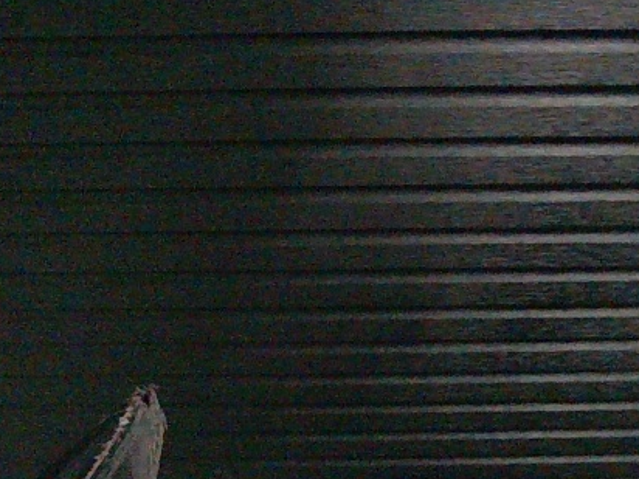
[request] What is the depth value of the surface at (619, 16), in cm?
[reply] It's 23.6cm away.
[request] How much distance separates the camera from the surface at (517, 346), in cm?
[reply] Approximately 31.9cm.
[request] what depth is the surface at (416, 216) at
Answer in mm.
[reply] Estimated at 281mm.
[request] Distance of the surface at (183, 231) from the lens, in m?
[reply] Approximately 0.289m.
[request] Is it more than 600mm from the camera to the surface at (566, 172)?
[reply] no
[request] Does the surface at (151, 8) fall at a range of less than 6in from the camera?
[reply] no
